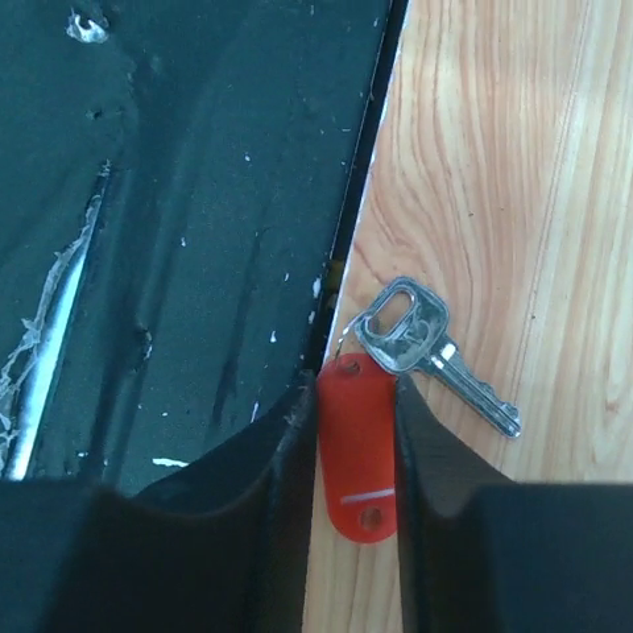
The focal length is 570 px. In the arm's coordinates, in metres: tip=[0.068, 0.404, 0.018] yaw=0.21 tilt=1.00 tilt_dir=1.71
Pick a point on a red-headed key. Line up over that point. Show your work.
Red-headed key: at (355, 385)
Going straight down, the gripper lands at: (357, 387)
Error right in the image ≈ 0.000 m
Error up in the image ≈ 0.000 m
Image right, in the arm's axes = (cos(yaw), sin(yaw)) = (cos(0.21), sin(0.21)) = (0.978, 0.208)
Image up, in the arm's axes = (-sin(yaw), cos(yaw)) = (-0.208, 0.978)
Move = error right × image right + error up × image up = 0.000 × (0.978, 0.208) + 0.000 × (-0.208, 0.978) = (0.000, 0.000) m
New position = tip + move = (0.068, 0.404) + (0.000, 0.000) = (0.068, 0.404) m
Length of the move = √(0.000² + 0.000²) = 0.000 m
Lined up to begin with (within 0.02 m)? 0.000 < 0.02, so yes
